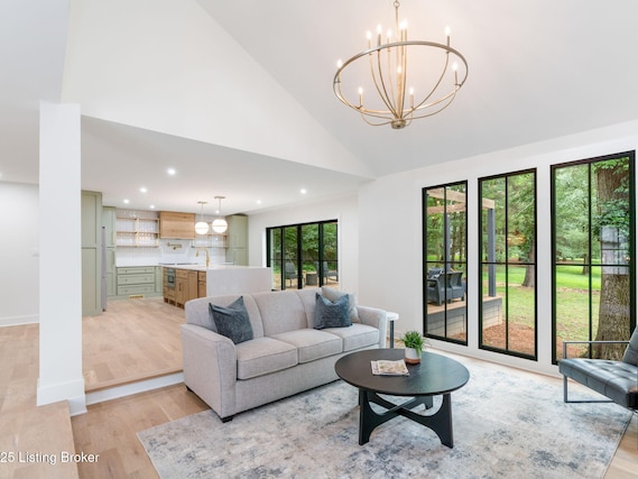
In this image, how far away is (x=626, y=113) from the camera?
121 inches

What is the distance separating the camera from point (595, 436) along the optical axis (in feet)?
8.08

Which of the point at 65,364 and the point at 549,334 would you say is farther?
the point at 549,334

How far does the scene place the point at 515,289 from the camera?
402cm

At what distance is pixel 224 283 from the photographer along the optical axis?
6.16 meters

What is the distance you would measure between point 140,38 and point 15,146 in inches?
81.2

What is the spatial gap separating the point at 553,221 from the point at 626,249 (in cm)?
68

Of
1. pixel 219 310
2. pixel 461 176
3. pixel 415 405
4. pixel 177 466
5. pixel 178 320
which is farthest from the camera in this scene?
pixel 178 320

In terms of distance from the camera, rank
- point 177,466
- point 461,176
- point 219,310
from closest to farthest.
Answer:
point 177,466 → point 219,310 → point 461,176

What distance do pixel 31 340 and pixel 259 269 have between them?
11.0ft

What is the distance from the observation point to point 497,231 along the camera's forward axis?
420 centimetres

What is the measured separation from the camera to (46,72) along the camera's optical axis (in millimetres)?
2371

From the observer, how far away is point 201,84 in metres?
3.69

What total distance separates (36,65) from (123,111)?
959mm

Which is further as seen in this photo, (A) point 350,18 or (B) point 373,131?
(B) point 373,131

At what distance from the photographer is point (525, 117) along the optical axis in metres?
3.51

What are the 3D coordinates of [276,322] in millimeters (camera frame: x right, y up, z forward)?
(-472, -933, 3872)

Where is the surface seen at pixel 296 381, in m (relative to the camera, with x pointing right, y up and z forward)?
(-0.20, -1.34, 3.23)

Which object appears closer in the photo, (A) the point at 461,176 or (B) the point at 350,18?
(B) the point at 350,18

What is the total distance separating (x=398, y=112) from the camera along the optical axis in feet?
7.27

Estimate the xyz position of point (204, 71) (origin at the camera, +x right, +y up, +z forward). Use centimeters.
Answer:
(-122, 181, 373)

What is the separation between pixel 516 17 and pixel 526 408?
3288 mm

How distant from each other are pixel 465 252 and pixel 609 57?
2441 millimetres
